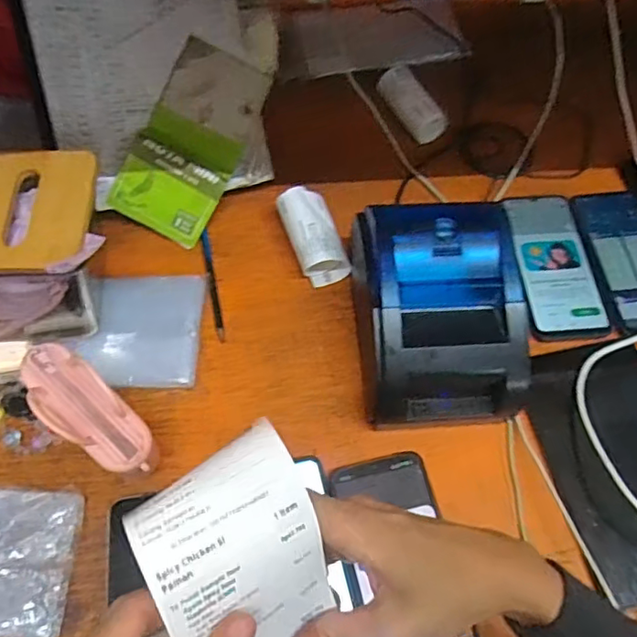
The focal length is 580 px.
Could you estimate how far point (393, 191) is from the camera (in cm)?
61.6

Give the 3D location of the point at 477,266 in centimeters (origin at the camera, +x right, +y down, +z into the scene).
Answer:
(12.8, -4.2, 46.6)

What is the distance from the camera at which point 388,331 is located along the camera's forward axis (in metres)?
0.45

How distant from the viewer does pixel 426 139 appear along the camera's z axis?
638mm

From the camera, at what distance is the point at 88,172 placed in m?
0.47

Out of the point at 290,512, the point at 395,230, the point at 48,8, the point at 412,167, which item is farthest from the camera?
the point at 412,167

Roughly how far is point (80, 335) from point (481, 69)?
584 mm

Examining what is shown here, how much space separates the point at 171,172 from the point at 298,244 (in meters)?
0.14

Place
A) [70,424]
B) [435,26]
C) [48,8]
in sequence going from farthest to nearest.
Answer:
[435,26] > [48,8] > [70,424]

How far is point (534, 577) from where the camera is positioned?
0.29 meters

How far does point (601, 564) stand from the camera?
1.490ft

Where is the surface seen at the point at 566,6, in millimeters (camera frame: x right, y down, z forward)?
(282, -356, 662)

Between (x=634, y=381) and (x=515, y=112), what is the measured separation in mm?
359

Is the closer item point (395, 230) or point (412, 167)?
point (395, 230)

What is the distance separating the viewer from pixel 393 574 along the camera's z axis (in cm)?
28.0

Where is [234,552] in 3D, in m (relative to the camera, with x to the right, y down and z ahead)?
(-0.037, 0.104, 0.257)

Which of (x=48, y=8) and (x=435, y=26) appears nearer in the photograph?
(x=48, y=8)

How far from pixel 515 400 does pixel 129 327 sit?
0.34m

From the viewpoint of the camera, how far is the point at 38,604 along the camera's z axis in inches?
16.44

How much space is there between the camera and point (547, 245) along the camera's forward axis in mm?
584

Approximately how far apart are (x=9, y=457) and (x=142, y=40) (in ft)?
1.32

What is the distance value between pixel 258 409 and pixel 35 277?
0.21 metres

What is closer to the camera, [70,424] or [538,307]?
[70,424]
